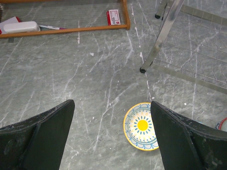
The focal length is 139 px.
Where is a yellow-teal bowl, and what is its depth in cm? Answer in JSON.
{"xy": [142, 125], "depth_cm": 40.9}
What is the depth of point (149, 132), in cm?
40.3
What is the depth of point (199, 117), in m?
0.456
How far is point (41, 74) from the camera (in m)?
0.456
